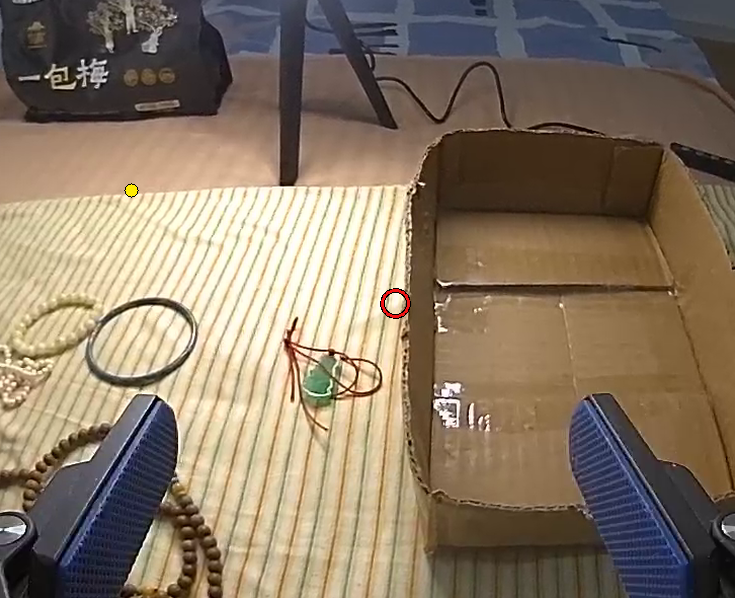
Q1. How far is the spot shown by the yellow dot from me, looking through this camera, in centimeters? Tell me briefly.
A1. The depth is 48.3 centimeters.

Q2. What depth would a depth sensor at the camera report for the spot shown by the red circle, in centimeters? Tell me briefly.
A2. Close to 37.7 centimeters.

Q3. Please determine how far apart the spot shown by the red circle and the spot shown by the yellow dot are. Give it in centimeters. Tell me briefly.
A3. That's roughly 25.4 centimeters.

